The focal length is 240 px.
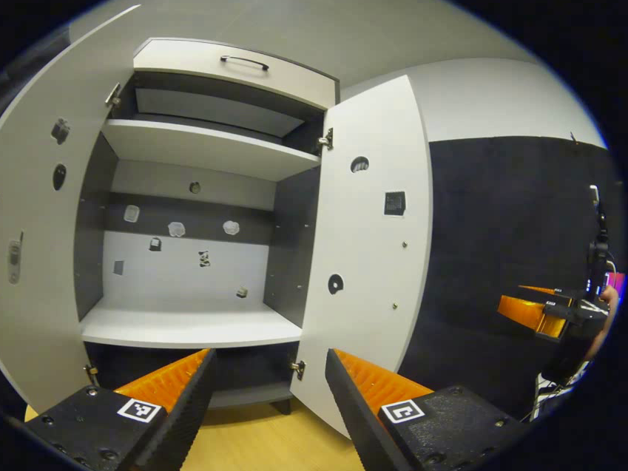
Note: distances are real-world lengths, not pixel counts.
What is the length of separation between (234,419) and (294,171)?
804mm

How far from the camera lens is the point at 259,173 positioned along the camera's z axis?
2.074 ft

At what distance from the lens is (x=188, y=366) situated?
0.331 ft

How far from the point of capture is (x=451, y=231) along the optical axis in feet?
3.289

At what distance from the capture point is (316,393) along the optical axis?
392mm

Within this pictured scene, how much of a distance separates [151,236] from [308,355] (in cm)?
50.8

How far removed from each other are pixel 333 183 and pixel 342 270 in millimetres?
190

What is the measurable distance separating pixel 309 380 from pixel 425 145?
53.6 centimetres

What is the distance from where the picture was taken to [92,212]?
32.3cm

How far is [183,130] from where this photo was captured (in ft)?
1.143

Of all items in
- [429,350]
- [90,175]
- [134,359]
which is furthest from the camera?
[429,350]

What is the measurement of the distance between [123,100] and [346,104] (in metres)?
0.477

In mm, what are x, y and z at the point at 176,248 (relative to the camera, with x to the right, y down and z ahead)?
(-362, 37, 549)

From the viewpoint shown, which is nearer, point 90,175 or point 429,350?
point 90,175

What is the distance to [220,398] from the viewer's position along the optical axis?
39.0 cm

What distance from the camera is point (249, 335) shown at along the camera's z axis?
425 mm

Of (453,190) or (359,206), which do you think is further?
(453,190)

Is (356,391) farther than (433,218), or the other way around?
(433,218)

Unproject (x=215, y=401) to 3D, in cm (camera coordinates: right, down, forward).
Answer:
(-20.4, 43.0, 37.5)

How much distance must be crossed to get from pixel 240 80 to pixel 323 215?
0.379m

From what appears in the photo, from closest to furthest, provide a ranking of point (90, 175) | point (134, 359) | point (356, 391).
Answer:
1. point (356, 391)
2. point (90, 175)
3. point (134, 359)

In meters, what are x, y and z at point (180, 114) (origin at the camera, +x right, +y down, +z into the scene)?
(-0.361, -0.409, 0.516)

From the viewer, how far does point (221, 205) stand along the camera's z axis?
623mm
